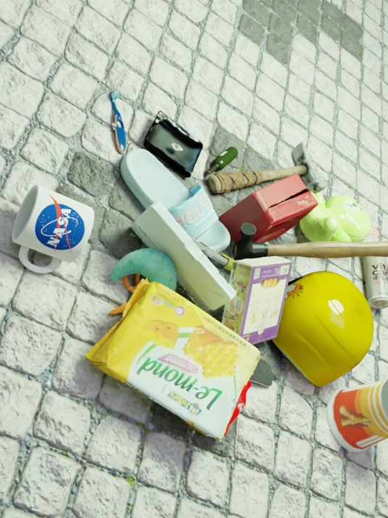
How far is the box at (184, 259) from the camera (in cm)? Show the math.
Endpoints: (143, 211), (223, 305)
True size ≈ 20.3 cm
Size in pixels = √((223 − 143)² + (305 − 211)²) = 123 px
Focal length ≈ 660 px
Distance = focal length × true size / size in pixels = 660 × 20.3 / 123 = 108.9 cm
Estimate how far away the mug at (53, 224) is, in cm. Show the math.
Endpoints: (65, 196), (34, 272)
True size ≈ 12.3 cm
Size in pixels = √((65 − 34)² + (272 − 196)²) = 82 px
Distance = focal length × true size / size in pixels = 660 × 12.3 / 82 = 99.0 cm
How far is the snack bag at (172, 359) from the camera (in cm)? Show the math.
Endpoints: (112, 311), (245, 393)
True size ≈ 24.1 cm
Size in pixels = √((245 − 112)² + (393 − 311)²) = 156 px
Distance = focal length × true size / size in pixels = 660 × 24.1 / 156 = 102.0 cm
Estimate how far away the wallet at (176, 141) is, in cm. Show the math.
Endpoints: (150, 127), (196, 163)
True size ≈ 11.2 cm
Size in pixels = √((196 − 150)² + (163 − 127)²) = 58 px
Distance = focal length × true size / size in pixels = 660 × 11.2 / 58 = 127.4 cm
